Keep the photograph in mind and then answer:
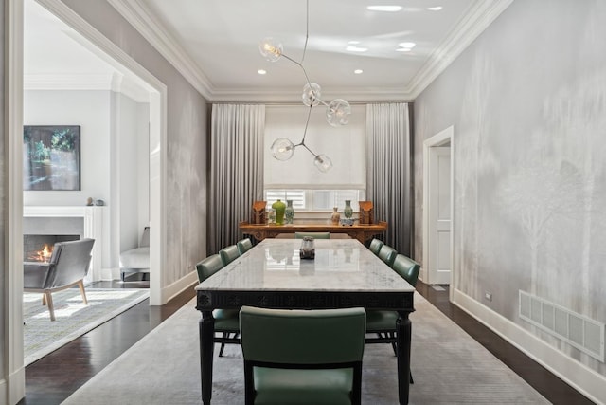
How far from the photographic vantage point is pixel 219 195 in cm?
586

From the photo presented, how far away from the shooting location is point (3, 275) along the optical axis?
6.62ft

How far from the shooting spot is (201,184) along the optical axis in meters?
5.62

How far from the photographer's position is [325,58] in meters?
4.59

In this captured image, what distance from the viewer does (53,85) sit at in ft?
17.3

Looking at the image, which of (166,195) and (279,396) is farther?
(166,195)

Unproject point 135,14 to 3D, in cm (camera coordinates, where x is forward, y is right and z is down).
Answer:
(333, -151, -170)

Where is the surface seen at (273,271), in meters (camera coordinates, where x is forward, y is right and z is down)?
(2.14, -0.17, 0.40)

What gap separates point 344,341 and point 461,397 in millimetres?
1250

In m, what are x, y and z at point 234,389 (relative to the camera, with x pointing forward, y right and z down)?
(2.19, -0.41, 1.11)

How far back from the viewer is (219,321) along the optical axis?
7.21ft

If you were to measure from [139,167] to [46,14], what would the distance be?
375 centimetres

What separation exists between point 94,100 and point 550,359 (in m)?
6.08

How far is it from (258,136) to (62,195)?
2979 millimetres

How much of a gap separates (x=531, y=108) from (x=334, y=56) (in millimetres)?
2496

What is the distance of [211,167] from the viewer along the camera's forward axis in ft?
19.2

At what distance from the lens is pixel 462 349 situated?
2.80m

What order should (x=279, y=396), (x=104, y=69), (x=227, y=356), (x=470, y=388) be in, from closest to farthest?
(x=279, y=396), (x=470, y=388), (x=227, y=356), (x=104, y=69)

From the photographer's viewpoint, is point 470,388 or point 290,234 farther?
point 290,234

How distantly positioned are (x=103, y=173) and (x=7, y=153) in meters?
3.59

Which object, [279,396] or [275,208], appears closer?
[279,396]

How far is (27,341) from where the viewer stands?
2.96 meters

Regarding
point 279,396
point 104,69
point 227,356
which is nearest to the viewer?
point 279,396
